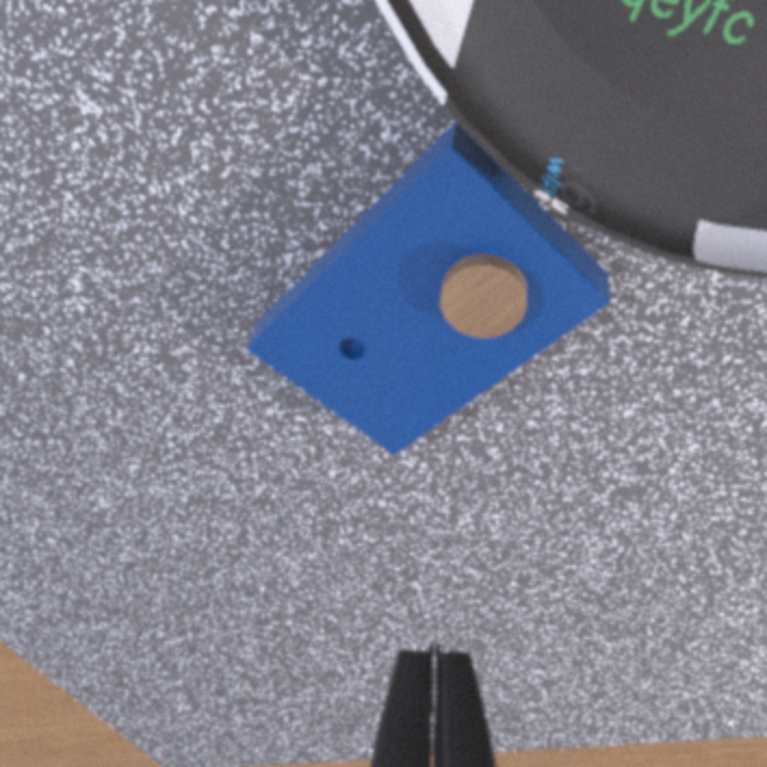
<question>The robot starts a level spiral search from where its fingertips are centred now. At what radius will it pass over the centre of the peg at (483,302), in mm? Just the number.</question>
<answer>22</answer>
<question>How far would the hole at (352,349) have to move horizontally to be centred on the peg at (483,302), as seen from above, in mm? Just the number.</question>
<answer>49</answer>
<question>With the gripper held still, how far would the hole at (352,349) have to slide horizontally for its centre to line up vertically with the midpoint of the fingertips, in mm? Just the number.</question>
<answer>62</answer>
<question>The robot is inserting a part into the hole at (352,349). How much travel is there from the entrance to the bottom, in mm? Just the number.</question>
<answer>4</answer>
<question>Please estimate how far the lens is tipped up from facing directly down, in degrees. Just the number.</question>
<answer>41</answer>
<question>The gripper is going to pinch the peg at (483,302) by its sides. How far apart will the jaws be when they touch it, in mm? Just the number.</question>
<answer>26</answer>
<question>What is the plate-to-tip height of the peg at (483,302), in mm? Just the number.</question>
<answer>6</answer>
